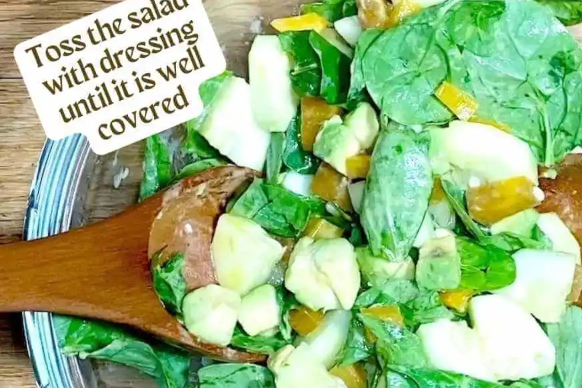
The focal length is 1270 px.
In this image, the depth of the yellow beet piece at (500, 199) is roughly 0.413 m.
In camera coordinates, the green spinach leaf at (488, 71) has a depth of 0.412 m.
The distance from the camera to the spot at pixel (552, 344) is 0.418 m.
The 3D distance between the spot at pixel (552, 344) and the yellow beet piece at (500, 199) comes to 0.051 m.
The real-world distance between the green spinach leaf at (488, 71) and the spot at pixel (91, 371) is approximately 0.166 m.
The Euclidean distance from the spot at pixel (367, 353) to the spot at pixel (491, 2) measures 0.119 m.
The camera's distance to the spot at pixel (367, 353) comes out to 0.414 m.
